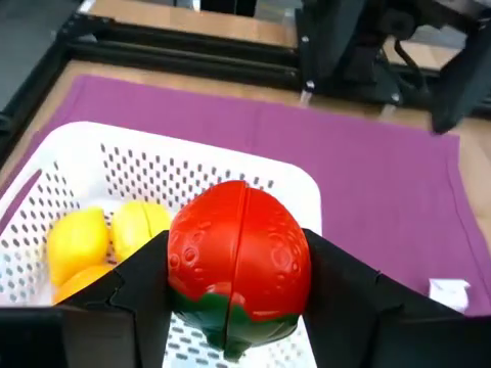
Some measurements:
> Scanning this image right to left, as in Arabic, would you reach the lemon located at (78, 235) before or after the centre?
after
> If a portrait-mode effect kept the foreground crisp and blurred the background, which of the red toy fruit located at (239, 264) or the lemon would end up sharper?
the red toy fruit
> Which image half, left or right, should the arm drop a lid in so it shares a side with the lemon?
left
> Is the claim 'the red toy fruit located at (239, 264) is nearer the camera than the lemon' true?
yes
